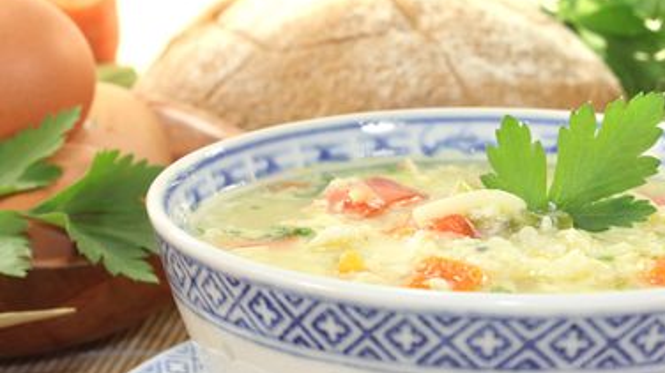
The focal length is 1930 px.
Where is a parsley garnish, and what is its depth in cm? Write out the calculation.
Position in the image: (584, 163)
Opposite edges: (483, 182), (657, 140)
Apparent size = sqrt((657 - 483)**2 + (182 - 140)**2) = 179 px
Actual size ~ 3.9 cm
Distance from the camera = focal length * actual size / apparent size = 1930 * 3.9 / 179 = 42.1 cm
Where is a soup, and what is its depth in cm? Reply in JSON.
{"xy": [496, 234], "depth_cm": 41.9}
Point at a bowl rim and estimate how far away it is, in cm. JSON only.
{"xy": [506, 299], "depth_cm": 34.4}
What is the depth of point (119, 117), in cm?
58.3
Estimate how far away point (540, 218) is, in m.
0.424
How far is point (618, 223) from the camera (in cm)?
41.7
